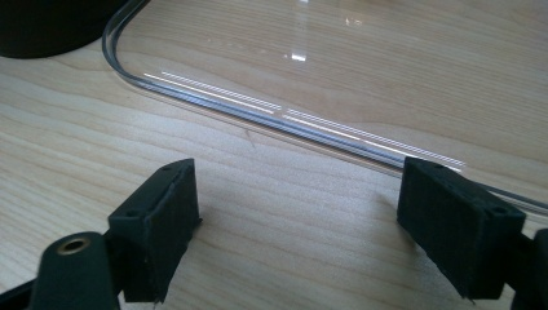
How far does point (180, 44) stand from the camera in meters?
0.151

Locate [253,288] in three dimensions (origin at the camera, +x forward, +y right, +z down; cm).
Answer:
(9.2, -0.6, 4.4)

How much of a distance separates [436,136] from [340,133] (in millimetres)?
42

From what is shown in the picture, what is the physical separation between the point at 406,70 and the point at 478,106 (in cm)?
3.7

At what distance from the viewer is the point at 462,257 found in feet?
0.213

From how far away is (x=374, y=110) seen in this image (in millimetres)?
129

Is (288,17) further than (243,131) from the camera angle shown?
Yes

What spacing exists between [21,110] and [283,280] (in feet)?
0.460

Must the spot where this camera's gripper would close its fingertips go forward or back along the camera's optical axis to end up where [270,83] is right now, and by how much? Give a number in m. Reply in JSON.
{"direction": "forward", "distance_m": 0.025}

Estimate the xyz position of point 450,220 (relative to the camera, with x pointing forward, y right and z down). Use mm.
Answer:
(68, 43, 16)

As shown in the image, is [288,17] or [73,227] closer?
[73,227]

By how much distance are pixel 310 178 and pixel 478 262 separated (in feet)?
0.199

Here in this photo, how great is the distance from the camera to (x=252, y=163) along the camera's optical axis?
11.6 cm

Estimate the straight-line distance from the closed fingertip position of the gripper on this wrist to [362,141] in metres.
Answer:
0.033

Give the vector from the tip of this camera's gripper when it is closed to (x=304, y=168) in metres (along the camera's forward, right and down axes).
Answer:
(0.002, 0.004, -0.001)

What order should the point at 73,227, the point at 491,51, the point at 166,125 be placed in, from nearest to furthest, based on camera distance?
1. the point at 73,227
2. the point at 166,125
3. the point at 491,51

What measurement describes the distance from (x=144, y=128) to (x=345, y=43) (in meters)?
0.112

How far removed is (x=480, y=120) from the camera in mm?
126

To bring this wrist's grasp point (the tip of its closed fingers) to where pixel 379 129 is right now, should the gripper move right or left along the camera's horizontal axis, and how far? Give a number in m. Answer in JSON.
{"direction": "right", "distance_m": 0.038}

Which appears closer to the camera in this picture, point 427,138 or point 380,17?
point 427,138

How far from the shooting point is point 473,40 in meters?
0.153

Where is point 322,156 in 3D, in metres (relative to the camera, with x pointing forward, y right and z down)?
(0.117, 0.020, 0.001)

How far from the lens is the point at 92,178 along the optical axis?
4.41 inches

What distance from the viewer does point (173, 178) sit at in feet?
0.247

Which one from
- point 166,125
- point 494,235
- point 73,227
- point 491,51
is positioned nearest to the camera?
point 494,235

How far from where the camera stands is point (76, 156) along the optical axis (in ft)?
0.384

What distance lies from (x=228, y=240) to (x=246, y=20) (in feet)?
0.411
